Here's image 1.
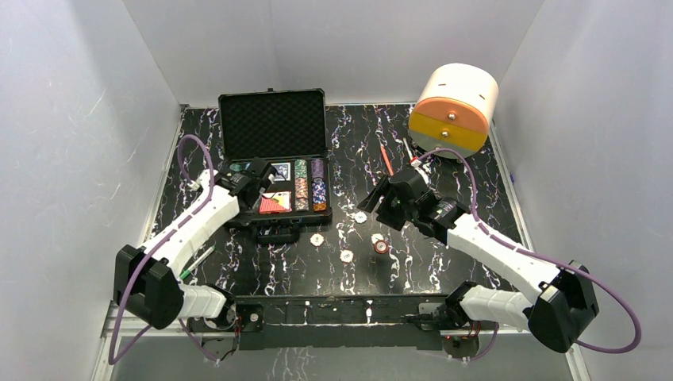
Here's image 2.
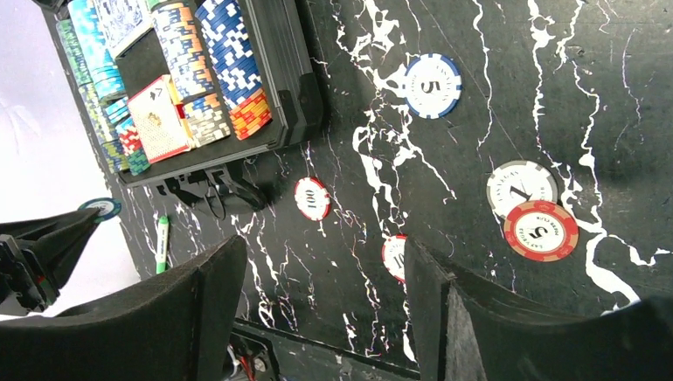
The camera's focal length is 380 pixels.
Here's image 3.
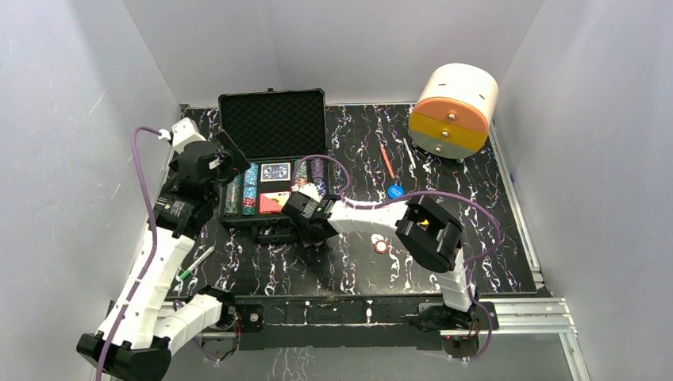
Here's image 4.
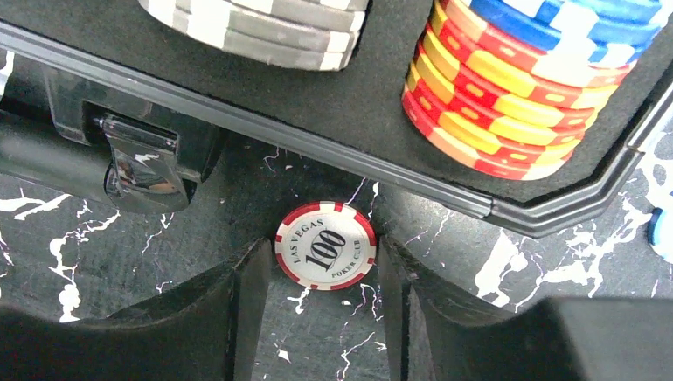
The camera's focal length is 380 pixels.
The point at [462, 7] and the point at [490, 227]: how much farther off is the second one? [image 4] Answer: approx. 3.2 inches
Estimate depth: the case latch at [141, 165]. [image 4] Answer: approx. 3.9 inches
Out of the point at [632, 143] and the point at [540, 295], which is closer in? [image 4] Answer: the point at [632, 143]
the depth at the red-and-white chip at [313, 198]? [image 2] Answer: approx. 13.3 inches
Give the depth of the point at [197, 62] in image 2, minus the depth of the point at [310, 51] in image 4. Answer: 9.0 inches
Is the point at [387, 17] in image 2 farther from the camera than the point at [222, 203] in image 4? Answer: yep
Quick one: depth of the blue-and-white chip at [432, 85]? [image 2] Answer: approx. 9.4 inches
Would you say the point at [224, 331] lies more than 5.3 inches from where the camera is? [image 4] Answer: nope
